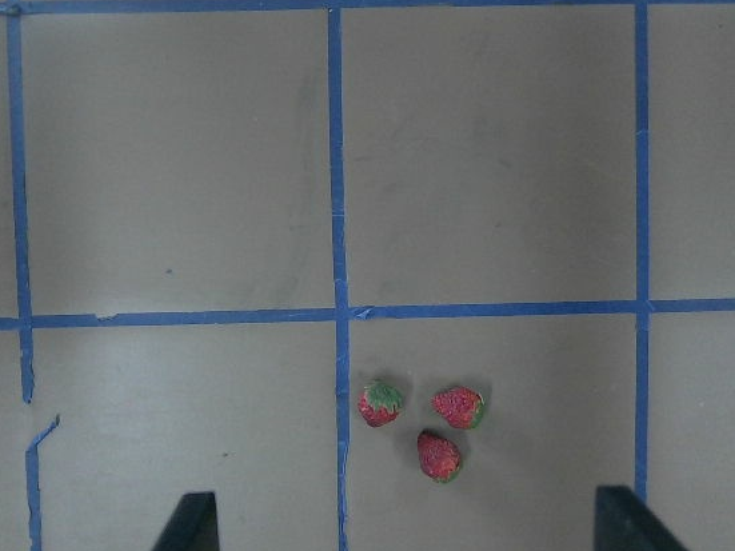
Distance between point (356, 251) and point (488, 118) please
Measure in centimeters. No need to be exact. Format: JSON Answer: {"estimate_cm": 14}
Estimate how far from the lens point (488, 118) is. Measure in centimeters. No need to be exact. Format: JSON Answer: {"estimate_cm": 48}
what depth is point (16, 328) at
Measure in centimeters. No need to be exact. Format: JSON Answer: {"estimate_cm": 47}
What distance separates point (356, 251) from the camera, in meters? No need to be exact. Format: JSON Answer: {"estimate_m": 0.48}
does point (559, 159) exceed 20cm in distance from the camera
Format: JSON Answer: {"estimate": true}
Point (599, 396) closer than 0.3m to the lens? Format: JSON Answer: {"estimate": false}
